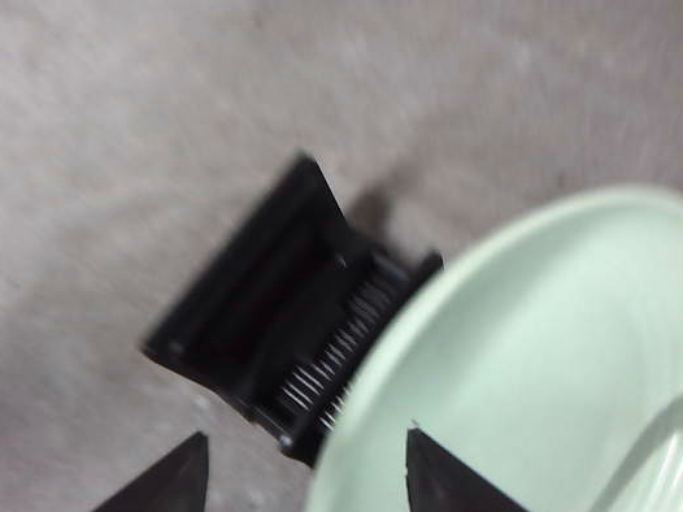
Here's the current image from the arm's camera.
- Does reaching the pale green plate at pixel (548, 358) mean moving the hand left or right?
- Right.
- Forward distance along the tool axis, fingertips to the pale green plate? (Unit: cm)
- 7.7 cm.
